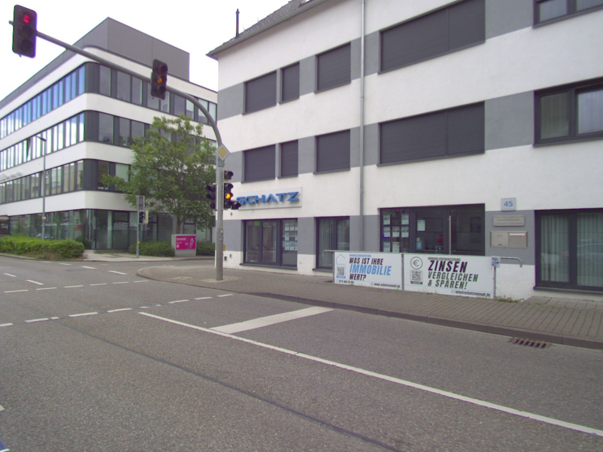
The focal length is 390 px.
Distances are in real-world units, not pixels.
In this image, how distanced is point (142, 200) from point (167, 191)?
572cm

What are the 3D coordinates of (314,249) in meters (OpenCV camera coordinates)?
(0.43, 0.78, 13.24)

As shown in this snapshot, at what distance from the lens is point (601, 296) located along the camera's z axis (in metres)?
8.66

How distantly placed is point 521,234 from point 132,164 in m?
29.3

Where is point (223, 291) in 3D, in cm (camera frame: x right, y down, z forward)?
(-229, 187, 1126)

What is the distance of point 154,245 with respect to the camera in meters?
31.0

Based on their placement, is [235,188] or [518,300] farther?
[235,188]

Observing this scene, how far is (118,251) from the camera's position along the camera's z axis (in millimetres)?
31287

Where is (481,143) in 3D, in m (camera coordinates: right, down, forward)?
(4.57, -2.04, 10.16)

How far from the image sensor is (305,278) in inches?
526

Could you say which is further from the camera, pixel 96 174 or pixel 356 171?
pixel 96 174

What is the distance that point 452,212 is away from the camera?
1058 centimetres

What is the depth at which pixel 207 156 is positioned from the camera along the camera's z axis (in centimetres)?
2969

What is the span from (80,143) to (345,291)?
27751 millimetres

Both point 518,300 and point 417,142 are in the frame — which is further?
point 417,142

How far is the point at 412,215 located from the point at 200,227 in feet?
71.5

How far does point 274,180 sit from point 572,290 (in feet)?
31.4

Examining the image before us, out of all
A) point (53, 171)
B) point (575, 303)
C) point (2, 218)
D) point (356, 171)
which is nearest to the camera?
point (575, 303)

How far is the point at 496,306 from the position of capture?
28.1ft

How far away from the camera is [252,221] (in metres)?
15.1

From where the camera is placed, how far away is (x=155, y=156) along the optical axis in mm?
25835

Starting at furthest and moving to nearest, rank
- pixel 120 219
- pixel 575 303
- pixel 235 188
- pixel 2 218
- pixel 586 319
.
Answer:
1. pixel 2 218
2. pixel 120 219
3. pixel 235 188
4. pixel 575 303
5. pixel 586 319

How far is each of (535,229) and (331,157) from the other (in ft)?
20.5
